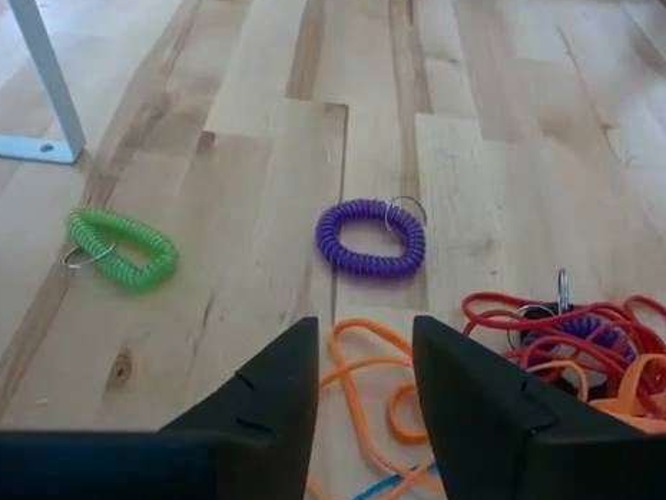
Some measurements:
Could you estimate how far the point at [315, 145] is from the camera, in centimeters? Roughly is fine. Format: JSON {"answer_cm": 28}
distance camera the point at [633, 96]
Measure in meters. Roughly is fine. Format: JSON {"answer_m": 0.35}
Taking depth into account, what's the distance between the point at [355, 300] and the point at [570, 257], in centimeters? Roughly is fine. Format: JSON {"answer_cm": 12}
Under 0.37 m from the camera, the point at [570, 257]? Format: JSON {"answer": true}
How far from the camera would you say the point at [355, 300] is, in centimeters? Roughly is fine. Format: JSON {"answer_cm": 21}
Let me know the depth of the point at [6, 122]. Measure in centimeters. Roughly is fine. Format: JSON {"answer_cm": 27}
